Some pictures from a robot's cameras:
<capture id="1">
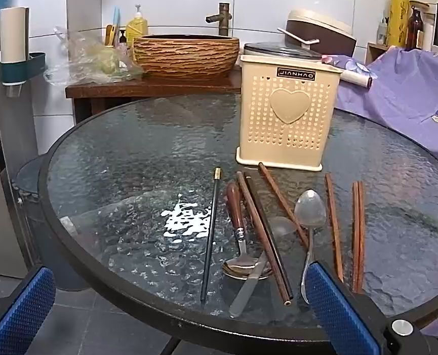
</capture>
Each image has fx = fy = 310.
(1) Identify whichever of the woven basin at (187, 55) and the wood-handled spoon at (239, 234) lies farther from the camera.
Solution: The woven basin
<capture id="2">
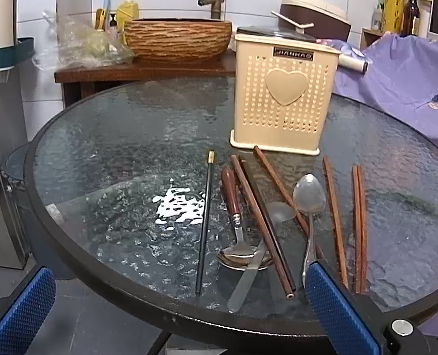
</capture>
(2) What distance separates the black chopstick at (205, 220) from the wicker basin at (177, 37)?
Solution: About 0.755 m
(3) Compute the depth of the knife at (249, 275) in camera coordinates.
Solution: About 0.213 m
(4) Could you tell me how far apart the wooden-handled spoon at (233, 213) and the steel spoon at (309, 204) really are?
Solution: About 0.084 m
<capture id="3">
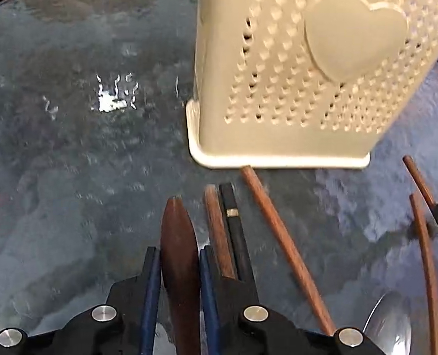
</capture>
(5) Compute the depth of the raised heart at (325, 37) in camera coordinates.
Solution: About 0.121 m
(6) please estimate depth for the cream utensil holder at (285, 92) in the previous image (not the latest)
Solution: About 0.397 m
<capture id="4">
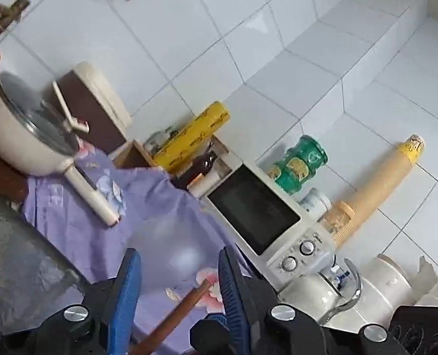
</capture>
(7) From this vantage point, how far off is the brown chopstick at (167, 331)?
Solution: About 0.206 m
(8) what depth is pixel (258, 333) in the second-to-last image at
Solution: About 0.073 m
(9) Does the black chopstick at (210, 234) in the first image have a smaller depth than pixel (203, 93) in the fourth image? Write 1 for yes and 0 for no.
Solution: 1
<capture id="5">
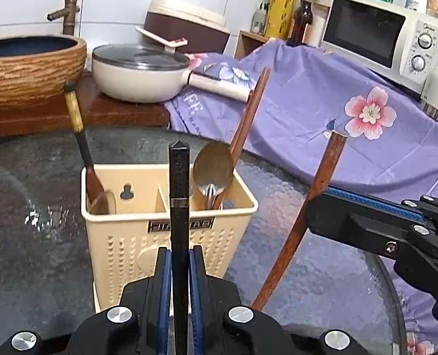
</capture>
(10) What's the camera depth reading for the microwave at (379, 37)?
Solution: About 0.833 m
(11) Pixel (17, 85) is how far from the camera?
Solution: About 0.592 m
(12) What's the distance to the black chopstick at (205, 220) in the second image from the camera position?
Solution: About 0.296 m
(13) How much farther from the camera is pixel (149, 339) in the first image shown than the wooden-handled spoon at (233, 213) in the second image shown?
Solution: 0.565 m
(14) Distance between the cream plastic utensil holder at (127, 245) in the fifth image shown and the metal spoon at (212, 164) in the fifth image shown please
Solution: About 0.105 m
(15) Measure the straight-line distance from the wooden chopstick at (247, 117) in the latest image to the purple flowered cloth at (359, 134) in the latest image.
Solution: About 0.640 m
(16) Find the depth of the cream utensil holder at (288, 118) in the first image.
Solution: About 0.423 m
